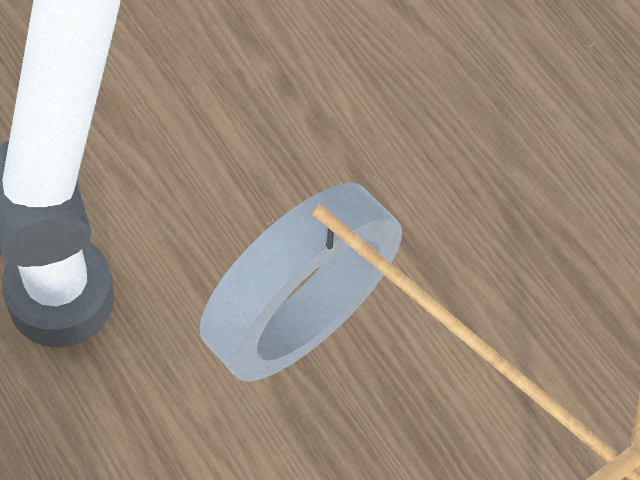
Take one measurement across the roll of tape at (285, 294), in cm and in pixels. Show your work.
Real span ≈ 10.0 cm
Endpoints: (221, 359), (378, 202)
Span in pixels = √((378 - 221)² + (359 - 202)²) = 222 px
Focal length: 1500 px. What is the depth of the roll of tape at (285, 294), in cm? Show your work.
Distance from the camera = focal length × real span / span in pixels = 1500 × 10.0 / 222 = 67.6 cm
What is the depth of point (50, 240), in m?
0.85
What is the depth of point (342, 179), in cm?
103.0
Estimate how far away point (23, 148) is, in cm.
79.3
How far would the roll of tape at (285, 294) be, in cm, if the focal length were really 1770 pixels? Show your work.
Distance from the camera = focal length × real span / span in pixels = 1770 × 10.0 / 222 = 79.7 cm
